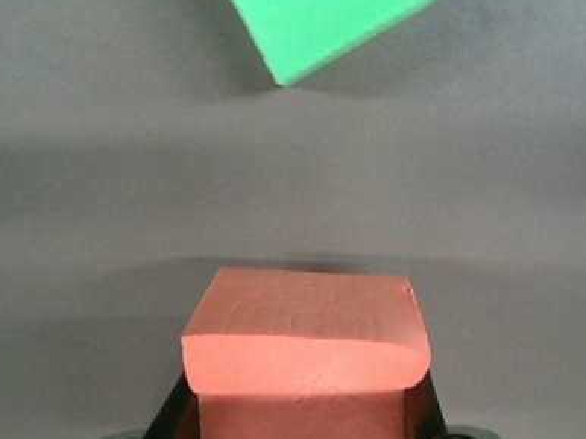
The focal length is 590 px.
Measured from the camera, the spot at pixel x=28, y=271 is 242 mm away.
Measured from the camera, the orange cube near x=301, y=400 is 140 mm away.
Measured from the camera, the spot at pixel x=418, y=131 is 225 mm away.
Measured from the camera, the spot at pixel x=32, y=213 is 237 mm away.
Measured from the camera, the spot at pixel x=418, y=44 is 218 mm away.
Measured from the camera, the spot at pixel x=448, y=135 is 225 mm away.
